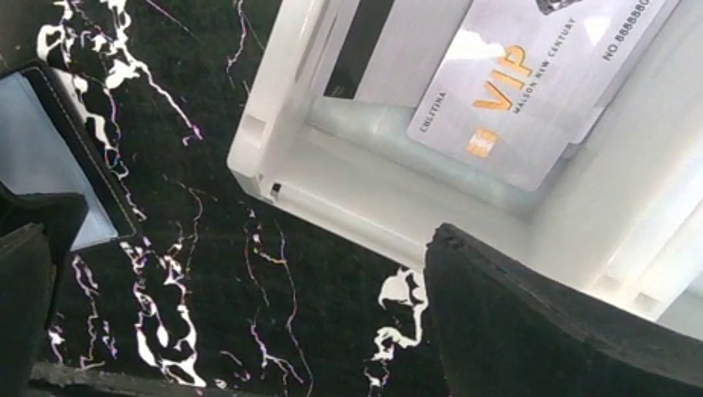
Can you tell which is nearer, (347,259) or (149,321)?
(347,259)

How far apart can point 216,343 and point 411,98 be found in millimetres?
183

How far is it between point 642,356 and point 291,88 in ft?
0.447

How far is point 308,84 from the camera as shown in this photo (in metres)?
0.227

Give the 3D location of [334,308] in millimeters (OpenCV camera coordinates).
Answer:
(-10, 53, 330)

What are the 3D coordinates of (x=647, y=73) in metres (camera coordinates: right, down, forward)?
(0.093, -0.040, 0.224)

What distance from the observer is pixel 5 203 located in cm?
23.2

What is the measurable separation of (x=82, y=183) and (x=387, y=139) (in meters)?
0.156

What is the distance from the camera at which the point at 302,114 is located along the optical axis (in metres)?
0.249

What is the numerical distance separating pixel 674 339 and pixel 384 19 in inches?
6.28

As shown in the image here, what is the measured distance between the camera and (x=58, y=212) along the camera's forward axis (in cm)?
28.5

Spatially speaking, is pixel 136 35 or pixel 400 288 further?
pixel 400 288

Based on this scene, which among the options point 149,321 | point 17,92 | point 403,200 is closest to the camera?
point 403,200

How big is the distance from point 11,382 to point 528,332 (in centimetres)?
9.1

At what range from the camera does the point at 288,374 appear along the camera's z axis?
0.359 meters

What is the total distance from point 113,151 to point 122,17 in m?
0.069

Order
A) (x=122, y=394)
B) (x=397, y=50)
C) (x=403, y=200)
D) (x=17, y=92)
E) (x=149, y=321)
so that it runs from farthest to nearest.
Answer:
(x=122, y=394) → (x=149, y=321) → (x=17, y=92) → (x=403, y=200) → (x=397, y=50)

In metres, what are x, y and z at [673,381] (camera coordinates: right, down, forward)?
(0.031, 0.018, 0.072)

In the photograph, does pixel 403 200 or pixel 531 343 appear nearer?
pixel 531 343

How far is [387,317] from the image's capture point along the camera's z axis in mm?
325

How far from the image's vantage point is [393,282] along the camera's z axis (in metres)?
0.315

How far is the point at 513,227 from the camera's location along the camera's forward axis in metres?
0.270

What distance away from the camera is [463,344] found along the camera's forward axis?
13.0 cm
